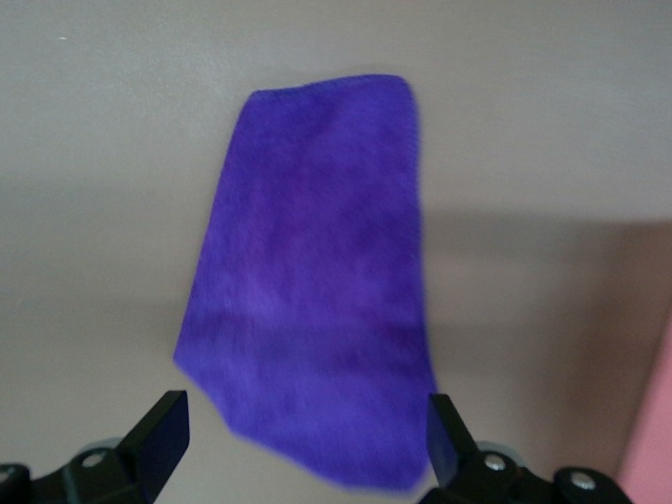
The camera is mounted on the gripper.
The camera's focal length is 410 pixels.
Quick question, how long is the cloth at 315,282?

275 millimetres

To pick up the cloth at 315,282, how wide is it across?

159 millimetres

